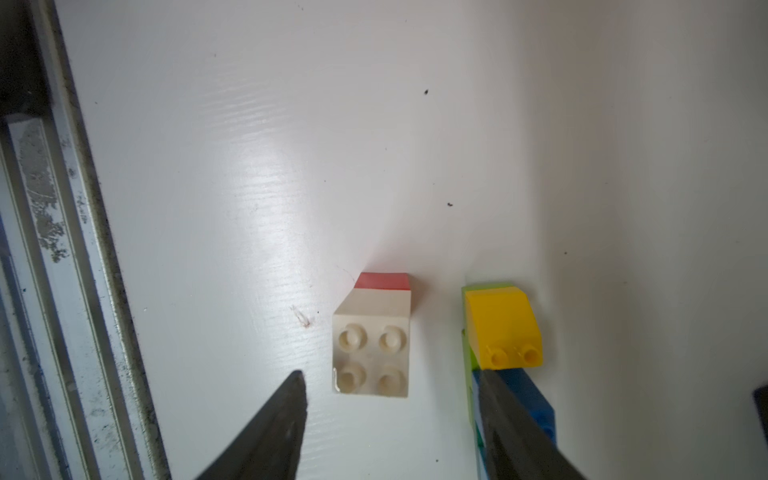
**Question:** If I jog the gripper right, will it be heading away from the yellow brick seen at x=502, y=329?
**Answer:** no

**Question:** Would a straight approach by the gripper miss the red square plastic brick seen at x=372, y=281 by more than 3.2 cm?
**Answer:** no

